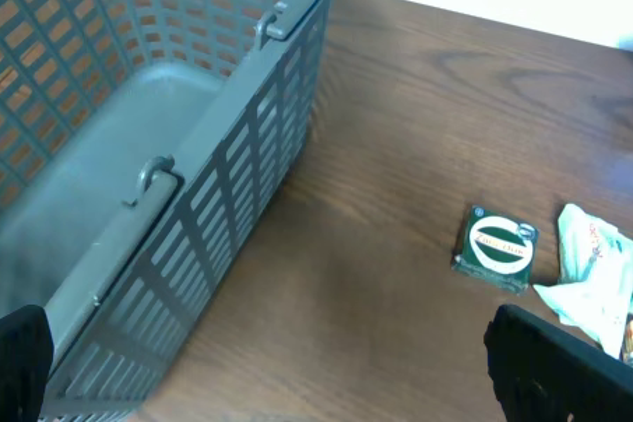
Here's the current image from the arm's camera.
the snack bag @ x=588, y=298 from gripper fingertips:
410 millimeters
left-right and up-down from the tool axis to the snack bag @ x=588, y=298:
right by 279 millimeters, down by 196 millimeters
